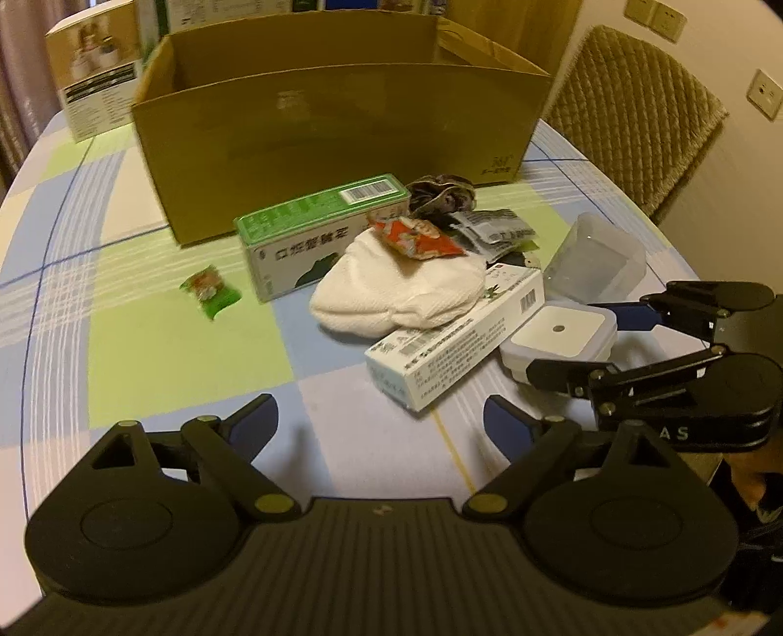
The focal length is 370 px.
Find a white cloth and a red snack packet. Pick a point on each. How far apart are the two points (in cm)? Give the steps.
White cloth: pixel (396, 289), depth ~ 20.5 cm
Red snack packet: pixel (416, 238), depth ~ 20.1 cm
Difference across the image ~ 3.1 cm
Depth difference = 20.5 - 20.1 = 0.4 cm
Total distance = sqrt(difference across the image**2 + depth difference**2) = sqrt(3.1**2 + 0.4**2) = 3.1 cm
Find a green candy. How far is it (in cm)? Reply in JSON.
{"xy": [211, 290], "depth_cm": 22.7}
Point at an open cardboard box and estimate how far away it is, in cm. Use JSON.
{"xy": [333, 122], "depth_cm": 22.6}
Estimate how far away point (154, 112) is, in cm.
16.4
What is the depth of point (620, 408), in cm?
12.0
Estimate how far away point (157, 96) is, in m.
0.21
